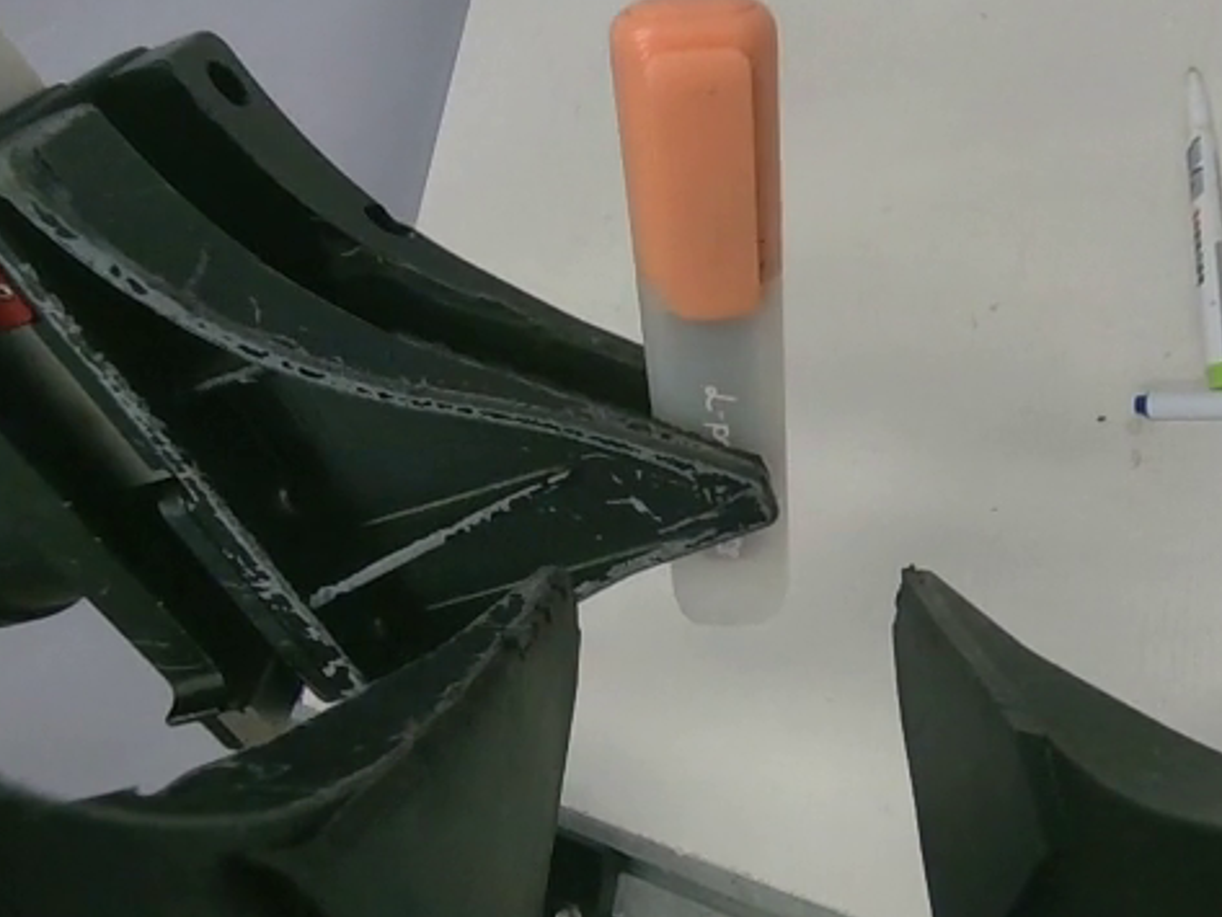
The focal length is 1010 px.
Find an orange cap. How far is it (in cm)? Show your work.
Position in the image: (696, 55)
Opposite edges: (623, 157), (775, 154)
Size in the image = √((775 - 623)² + (157 - 154)²) = 152 px
True size ≈ 2.2 cm
Distance = focal length · true size / size in the image = 1010 · 2.2 / 152 = 14.6 cm
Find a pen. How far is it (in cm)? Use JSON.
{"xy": [1212, 257], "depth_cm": 35.5}
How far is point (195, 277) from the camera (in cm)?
13.6
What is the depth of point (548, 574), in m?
0.143
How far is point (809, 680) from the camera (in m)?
0.434
